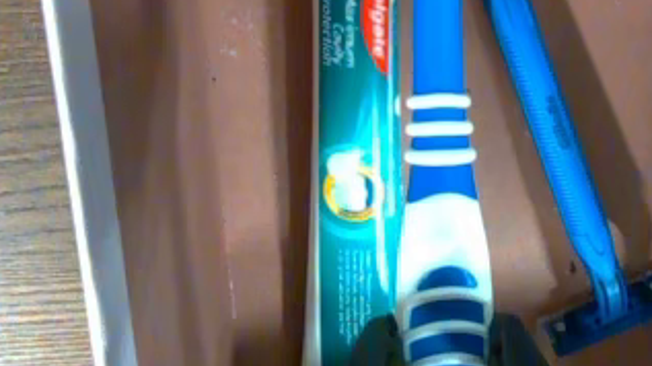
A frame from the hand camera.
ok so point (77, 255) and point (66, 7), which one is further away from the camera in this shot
point (77, 255)

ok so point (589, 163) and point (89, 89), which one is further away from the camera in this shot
point (589, 163)

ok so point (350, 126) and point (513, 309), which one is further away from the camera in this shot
point (513, 309)

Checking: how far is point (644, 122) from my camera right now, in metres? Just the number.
0.183

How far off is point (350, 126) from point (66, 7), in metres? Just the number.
0.086

